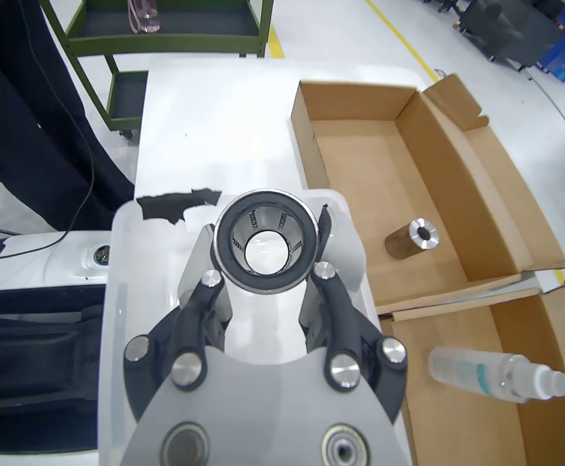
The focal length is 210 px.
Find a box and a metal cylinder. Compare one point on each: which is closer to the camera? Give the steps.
Box: at (403, 154), depth: about 35.0 cm
Metal cylinder: at (418, 237), depth: about 23.5 cm
Depths: 23.5 < 35.0
Closer: metal cylinder
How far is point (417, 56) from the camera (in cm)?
178.2
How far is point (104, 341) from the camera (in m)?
0.134
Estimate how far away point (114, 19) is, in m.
0.728
